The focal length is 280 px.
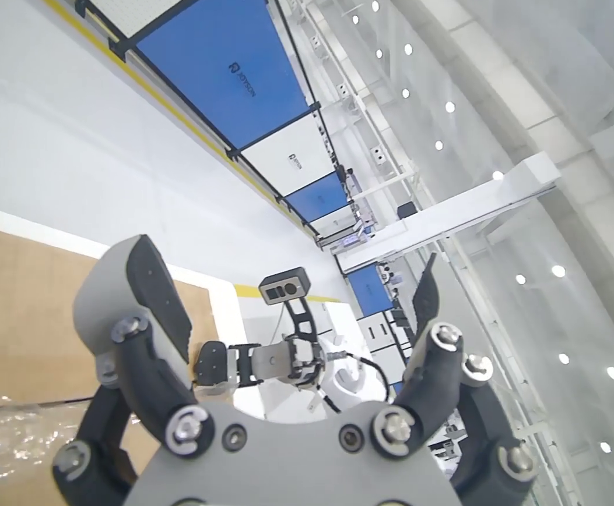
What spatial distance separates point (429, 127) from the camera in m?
6.551

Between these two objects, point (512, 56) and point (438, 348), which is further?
point (512, 56)

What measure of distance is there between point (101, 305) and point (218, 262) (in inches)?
76.91

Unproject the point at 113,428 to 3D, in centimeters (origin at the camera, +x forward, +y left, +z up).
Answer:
(7.1, 5.2, -4.8)

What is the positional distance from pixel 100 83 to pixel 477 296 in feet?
24.269

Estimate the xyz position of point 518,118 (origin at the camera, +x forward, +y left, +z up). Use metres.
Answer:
(4.537, -3.503, 2.231)

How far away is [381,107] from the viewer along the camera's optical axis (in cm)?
685.9

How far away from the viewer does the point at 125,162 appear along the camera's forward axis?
1417 mm

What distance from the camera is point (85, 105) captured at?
50.13 inches

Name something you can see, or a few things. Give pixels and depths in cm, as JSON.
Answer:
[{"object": "box", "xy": [0, 307], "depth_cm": 16.1}]

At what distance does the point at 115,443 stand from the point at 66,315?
188 millimetres

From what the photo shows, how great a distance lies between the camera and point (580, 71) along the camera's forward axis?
3564mm

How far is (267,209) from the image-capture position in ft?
11.337

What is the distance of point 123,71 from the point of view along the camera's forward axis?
5.448ft

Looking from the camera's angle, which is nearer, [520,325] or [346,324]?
[346,324]

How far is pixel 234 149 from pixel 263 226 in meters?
0.889

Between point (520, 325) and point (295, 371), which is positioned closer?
point (295, 371)

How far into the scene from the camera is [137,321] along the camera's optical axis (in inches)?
2.92
